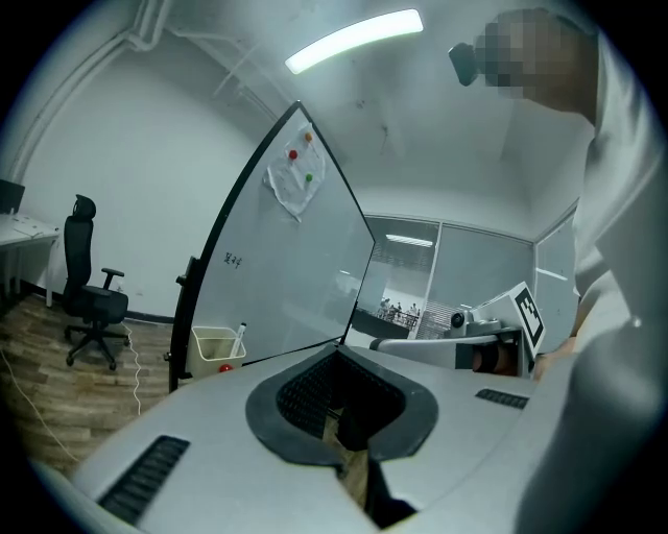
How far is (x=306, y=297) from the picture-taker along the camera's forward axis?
0.698 metres

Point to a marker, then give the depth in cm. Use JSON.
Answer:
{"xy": [241, 333], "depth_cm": 36.9}

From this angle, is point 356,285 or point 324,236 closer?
point 324,236

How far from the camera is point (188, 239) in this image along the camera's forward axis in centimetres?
146.7

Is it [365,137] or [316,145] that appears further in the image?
[365,137]

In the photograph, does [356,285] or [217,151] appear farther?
[217,151]

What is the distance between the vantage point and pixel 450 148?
1.722m

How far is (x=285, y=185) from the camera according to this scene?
44.8 centimetres

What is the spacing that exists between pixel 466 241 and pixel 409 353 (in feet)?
7.117

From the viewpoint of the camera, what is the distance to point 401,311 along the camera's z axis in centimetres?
177.8

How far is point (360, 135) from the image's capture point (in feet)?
6.954

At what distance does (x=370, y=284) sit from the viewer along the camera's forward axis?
2.047m

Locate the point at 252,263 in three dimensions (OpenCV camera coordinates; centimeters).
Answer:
(-23.6, -1.6, 42.3)

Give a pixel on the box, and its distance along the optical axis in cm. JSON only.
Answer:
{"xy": [216, 343], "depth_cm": 32.0}

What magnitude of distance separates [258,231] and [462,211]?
2322mm

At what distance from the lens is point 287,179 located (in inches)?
17.63

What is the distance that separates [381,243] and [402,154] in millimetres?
1667

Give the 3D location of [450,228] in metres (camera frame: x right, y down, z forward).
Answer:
(1.460, -0.506, 1.687)

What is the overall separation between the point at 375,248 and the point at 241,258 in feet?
6.304
